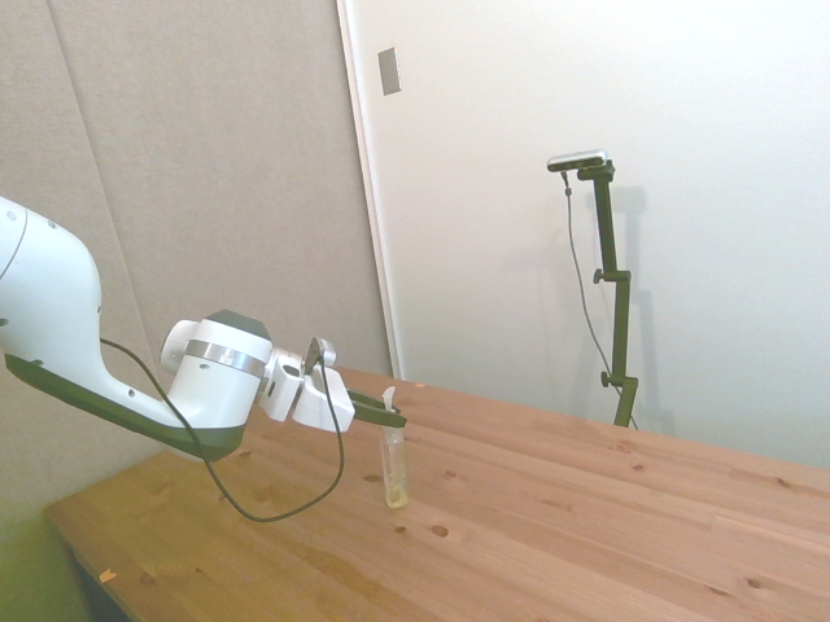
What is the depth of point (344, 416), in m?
0.675
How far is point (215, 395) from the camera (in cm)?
58.7
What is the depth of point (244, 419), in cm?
61.8
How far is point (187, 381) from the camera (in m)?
0.591
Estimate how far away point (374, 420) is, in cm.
76.3
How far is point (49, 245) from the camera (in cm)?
44.2
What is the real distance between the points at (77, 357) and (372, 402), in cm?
42.2
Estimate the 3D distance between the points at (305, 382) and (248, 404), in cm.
8.7
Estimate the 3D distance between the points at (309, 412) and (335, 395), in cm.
5.4
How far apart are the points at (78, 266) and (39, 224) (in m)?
0.045
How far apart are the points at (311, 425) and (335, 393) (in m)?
0.069
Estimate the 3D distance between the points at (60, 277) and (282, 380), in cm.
29.2
